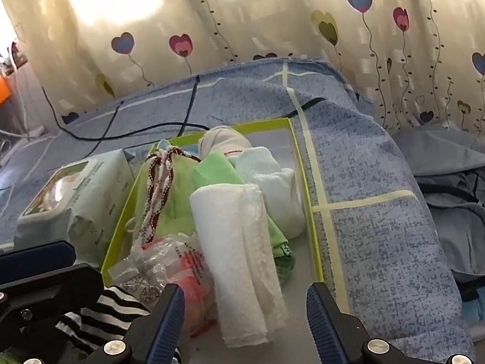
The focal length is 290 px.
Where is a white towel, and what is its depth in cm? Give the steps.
Location: (229, 213)
Edges: (210, 269), (272, 256)
Span in the image = √((272 − 210)² + (269 − 256)²) = 63 px
Actual span ≈ 3.7 cm
Depth = focal length × actual span / span in the image = 290 × 3.7 / 63 = 17.0 cm
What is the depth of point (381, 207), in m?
0.22
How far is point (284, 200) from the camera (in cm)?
20.5
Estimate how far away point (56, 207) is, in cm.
21.4
